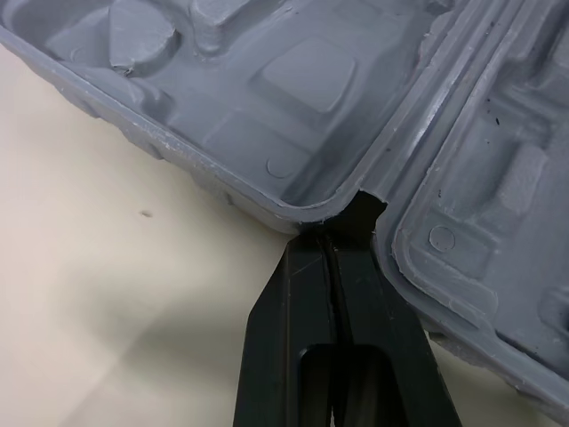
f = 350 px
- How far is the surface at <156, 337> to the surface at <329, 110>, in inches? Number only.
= 3.3
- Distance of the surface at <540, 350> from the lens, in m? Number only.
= 0.086
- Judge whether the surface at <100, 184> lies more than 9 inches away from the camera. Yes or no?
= No.
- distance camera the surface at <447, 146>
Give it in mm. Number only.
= 97
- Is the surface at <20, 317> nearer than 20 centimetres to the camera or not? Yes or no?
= Yes.
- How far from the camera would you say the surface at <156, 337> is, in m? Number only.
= 0.090
